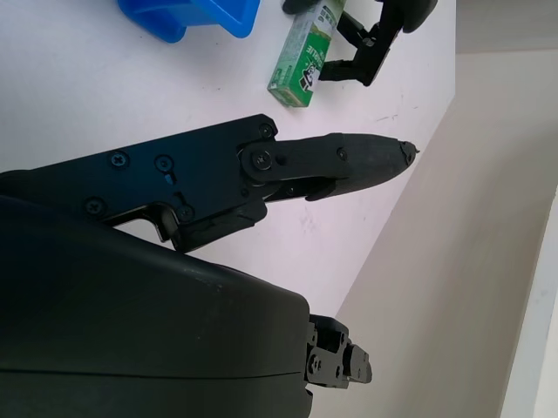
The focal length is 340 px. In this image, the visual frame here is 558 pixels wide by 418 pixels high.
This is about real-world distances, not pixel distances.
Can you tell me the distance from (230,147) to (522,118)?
829 mm

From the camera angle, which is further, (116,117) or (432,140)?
(432,140)

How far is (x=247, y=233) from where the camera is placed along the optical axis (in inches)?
13.15

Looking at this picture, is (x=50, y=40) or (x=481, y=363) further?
(x=481, y=363)

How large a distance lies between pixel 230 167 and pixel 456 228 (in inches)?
25.33

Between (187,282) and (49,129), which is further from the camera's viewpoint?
(49,129)

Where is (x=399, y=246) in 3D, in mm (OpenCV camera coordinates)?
(209, 68, 630)

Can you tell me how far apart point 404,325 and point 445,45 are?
522 mm

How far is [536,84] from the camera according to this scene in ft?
2.440

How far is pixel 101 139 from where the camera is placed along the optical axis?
0.210 m

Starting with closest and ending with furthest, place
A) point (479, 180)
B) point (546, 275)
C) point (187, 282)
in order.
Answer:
point (187, 282), point (546, 275), point (479, 180)

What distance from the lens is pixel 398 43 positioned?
1.618 feet

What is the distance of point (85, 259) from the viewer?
52 millimetres

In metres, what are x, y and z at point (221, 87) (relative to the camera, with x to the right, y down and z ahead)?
(-0.052, -0.098, 0.272)

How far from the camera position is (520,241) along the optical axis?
1.962 ft

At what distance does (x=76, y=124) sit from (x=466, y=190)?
666 mm

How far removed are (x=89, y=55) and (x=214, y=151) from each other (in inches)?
6.55

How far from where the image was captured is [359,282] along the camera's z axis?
0.603 meters

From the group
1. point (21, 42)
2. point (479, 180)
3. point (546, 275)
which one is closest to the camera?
point (21, 42)

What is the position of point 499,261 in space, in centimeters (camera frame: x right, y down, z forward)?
(37.0, 9.0, 59.1)

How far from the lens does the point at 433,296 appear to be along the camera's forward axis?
1.928ft

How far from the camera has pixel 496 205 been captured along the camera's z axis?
64.0 cm

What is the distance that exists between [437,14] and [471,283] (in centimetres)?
46.6
